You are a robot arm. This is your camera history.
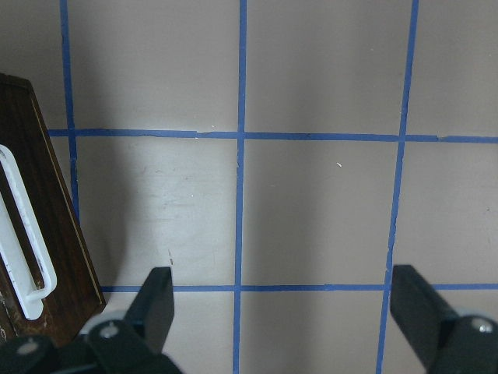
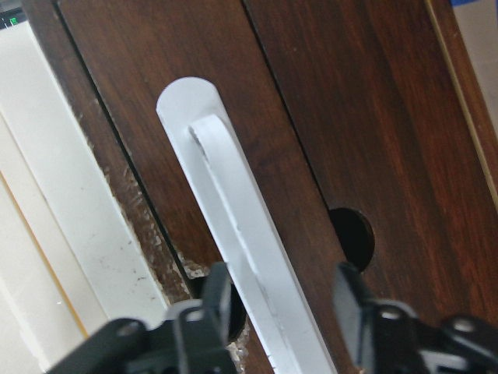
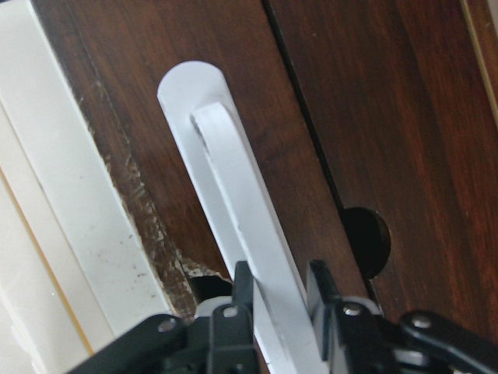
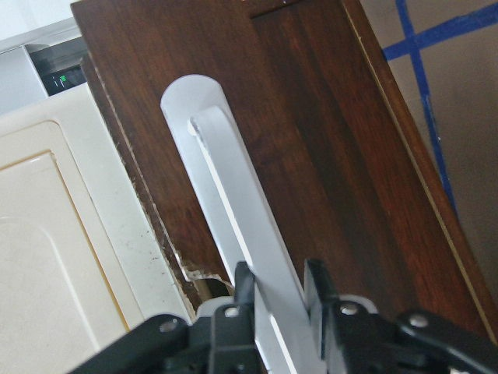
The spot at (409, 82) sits 26 centimeters from the camera.
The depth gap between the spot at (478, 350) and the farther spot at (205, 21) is 8 centimeters.
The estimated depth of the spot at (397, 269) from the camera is 26 centimeters.
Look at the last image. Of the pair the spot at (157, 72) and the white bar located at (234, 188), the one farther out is the spot at (157, 72).
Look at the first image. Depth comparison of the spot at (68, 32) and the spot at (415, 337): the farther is the spot at (68, 32).
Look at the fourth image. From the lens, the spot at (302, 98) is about 26 centimeters away.
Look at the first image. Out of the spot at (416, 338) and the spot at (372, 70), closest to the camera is the spot at (416, 338).
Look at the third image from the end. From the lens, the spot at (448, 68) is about 20 centimeters away.
